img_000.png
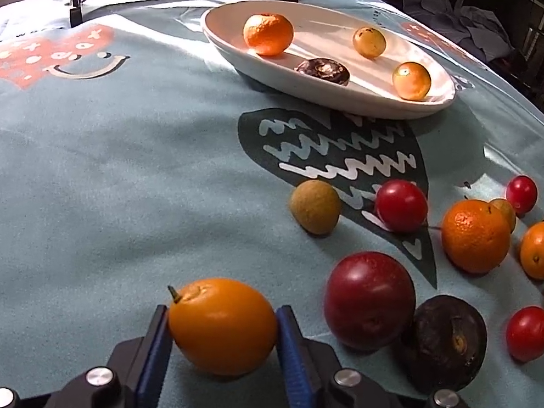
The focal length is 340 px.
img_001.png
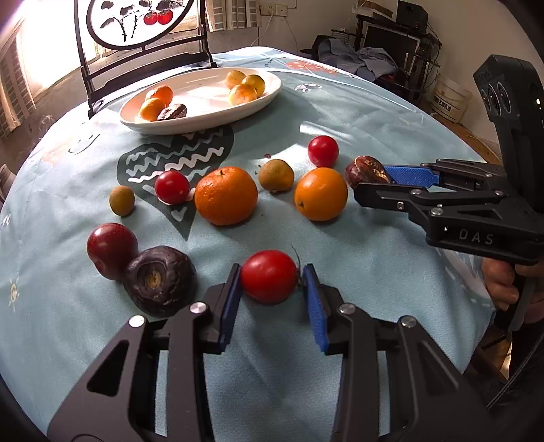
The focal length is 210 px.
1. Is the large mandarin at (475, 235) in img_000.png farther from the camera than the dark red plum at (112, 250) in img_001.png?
Yes.
